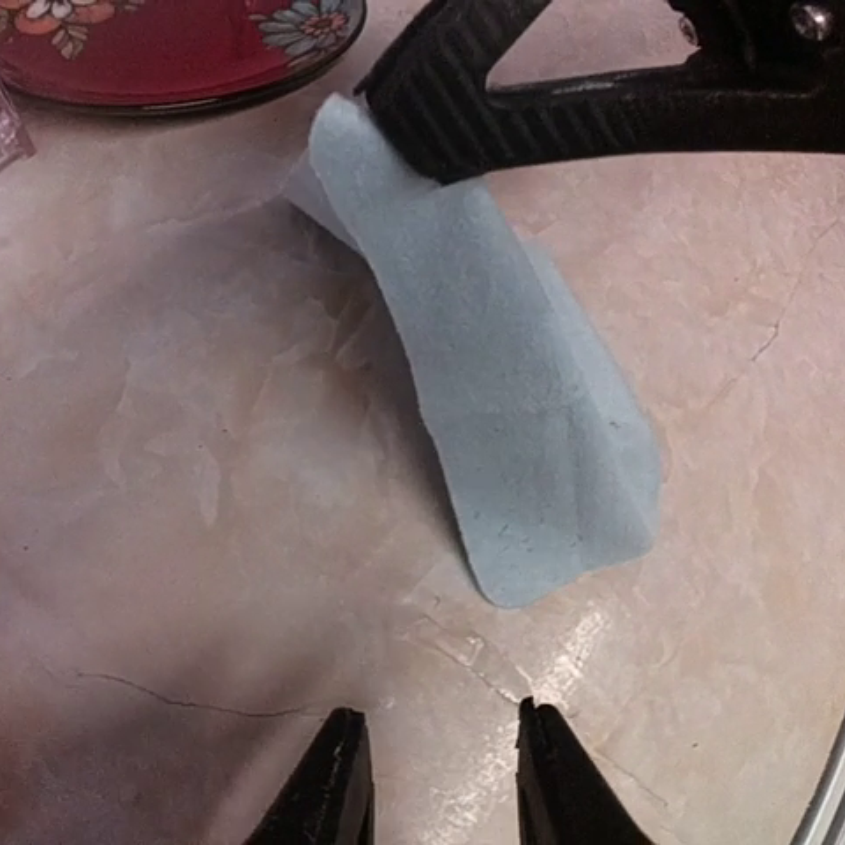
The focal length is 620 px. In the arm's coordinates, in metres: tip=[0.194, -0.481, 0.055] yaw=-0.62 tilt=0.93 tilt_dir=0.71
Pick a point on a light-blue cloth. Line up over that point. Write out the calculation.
Light-blue cloth: at (546, 448)
Going straight down, the gripper lands at: (384, 721)
Gap right in the picture ≈ 0.028 m
Gap up in the picture ≈ 0.058 m
Picture right, in the arm's axes = (cos(yaw), sin(yaw)) = (cos(-0.62), sin(-0.62)) = (0.814, -0.581)
Picture up, in the arm's axes = (-sin(yaw), cos(yaw)) = (0.581, 0.814)
Move = gap right * picture right + gap up * picture up = 0.028 * (0.814, -0.581) + 0.058 * (0.581, 0.814) = (0.056, 0.031) m
Goal = tip + move = (0.194, -0.481) + (0.056, 0.031) = (0.250, -0.450) m
Length of the move = sqrt(0.056^2 + 0.031^2) = 0.064 m
Lined up before the move (within 0.02 m)? 0.064 >= 0.02, so no
